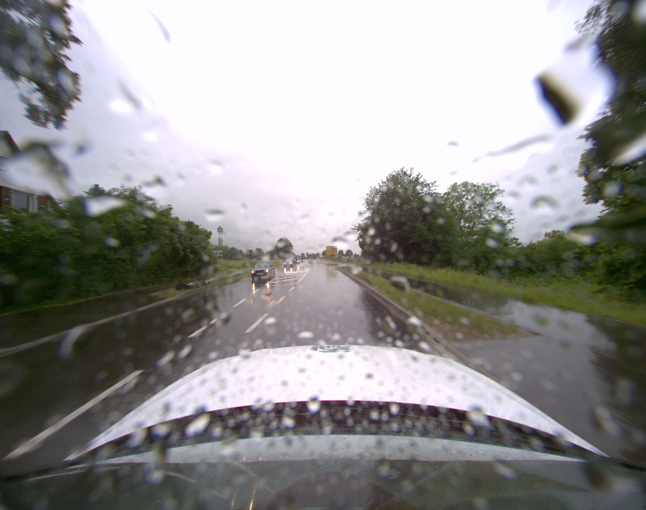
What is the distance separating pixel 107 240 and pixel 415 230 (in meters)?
28.9

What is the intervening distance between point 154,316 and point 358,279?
1197 centimetres

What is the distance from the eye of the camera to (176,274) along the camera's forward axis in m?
17.1

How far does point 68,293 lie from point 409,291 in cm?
1369

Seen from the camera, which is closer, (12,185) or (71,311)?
(71,311)

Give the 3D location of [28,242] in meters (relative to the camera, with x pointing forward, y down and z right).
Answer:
(8.58, -0.40, -10.64)

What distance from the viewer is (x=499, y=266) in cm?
3450

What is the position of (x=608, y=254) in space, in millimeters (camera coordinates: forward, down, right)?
(12164, 54, 14148)

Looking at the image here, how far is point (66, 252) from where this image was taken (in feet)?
28.9

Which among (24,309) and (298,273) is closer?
(24,309)

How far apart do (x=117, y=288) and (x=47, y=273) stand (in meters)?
3.18

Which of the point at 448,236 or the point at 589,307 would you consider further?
the point at 448,236

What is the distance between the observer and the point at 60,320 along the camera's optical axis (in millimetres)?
9453

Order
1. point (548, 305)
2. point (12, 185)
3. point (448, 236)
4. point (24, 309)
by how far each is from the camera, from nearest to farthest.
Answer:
point (548, 305), point (24, 309), point (12, 185), point (448, 236)

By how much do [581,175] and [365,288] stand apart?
14761mm

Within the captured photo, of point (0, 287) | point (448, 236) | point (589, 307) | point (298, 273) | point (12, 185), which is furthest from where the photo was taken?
point (448, 236)

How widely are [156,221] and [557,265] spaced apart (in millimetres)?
46153

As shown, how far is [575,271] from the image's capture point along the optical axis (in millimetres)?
32200

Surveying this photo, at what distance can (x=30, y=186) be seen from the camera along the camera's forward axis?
46.9 ft

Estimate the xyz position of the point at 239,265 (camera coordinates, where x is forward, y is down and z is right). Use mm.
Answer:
(40088, 1895, -14542)

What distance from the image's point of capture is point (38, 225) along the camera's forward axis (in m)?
8.60

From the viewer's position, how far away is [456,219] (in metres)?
39.0

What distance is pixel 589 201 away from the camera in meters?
13.8
